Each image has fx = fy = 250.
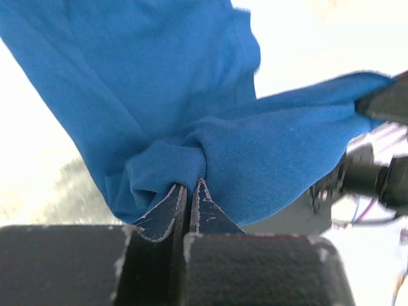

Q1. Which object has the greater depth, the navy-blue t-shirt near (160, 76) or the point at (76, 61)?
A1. navy-blue t-shirt near (160, 76)

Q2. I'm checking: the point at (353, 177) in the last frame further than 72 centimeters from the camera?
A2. no

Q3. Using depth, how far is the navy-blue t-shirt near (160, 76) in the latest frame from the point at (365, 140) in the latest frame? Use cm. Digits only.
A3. 42.9

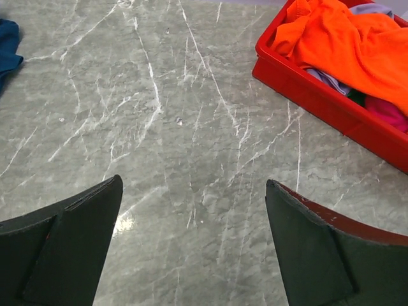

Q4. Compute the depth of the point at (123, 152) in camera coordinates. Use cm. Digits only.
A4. 36.9

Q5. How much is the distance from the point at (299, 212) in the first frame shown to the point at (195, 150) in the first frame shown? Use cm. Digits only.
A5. 28.7

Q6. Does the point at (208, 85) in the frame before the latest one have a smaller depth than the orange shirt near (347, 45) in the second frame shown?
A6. yes

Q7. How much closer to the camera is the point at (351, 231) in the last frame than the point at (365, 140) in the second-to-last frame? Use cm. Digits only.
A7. 40.2

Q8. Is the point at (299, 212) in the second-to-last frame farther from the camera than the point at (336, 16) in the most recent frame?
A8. no

